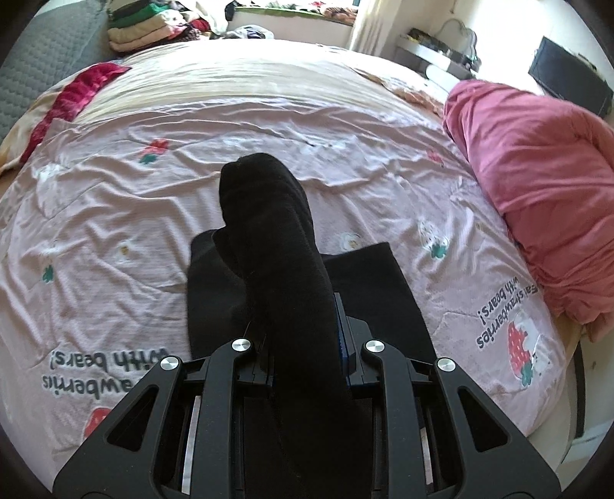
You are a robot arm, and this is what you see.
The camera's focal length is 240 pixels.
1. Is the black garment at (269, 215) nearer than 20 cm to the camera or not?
yes
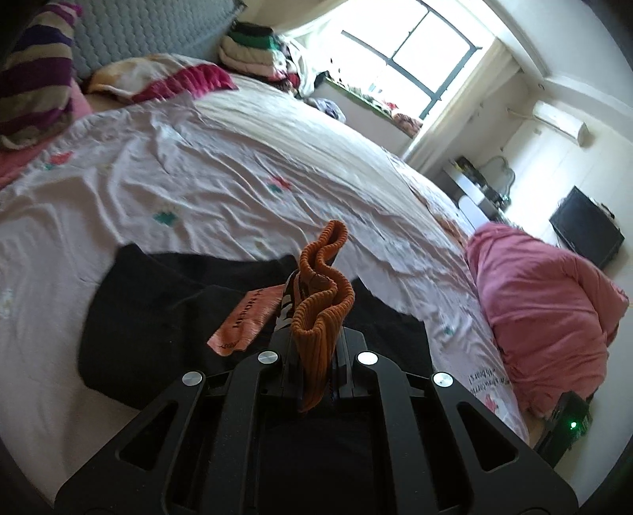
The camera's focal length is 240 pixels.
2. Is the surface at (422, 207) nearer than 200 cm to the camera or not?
yes
